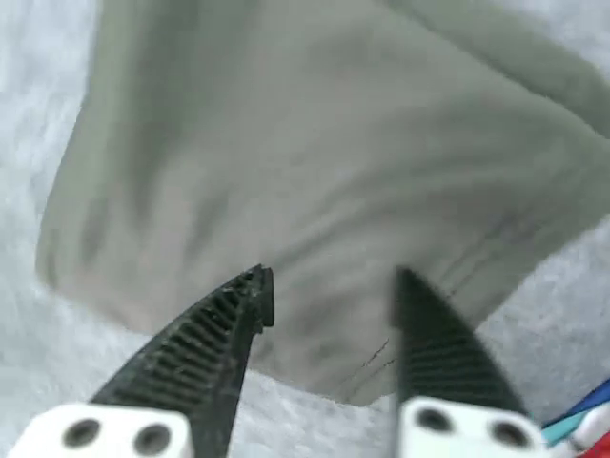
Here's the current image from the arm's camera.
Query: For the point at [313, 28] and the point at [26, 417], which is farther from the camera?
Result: The point at [26, 417].
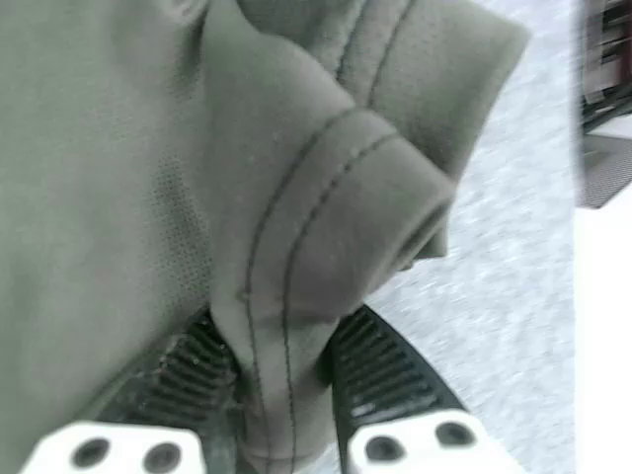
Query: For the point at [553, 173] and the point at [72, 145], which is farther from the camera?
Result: The point at [553, 173].
